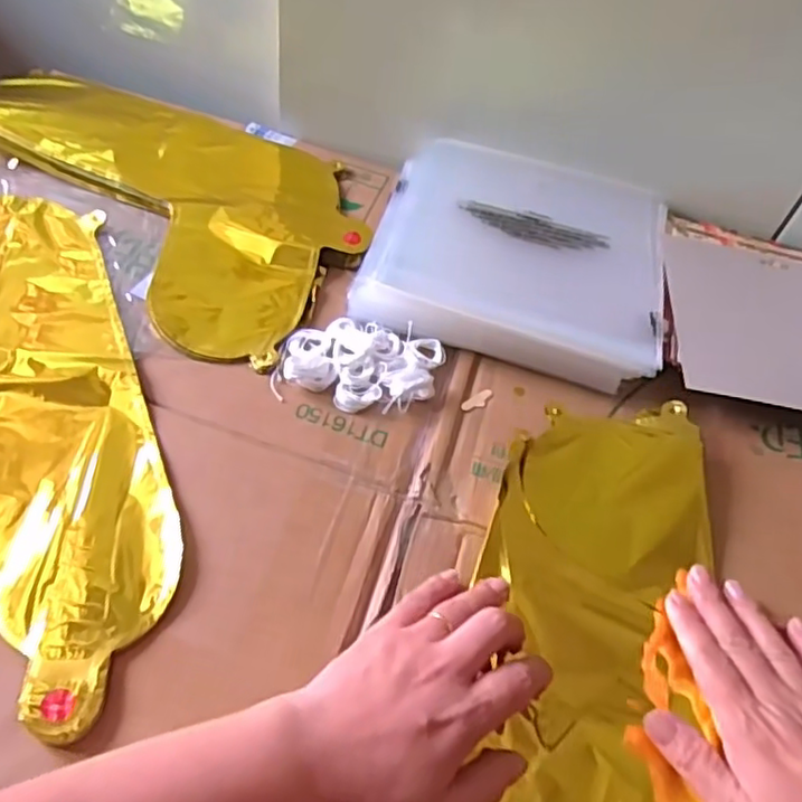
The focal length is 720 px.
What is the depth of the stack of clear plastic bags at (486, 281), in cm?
57.1
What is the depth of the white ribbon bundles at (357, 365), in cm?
50.1
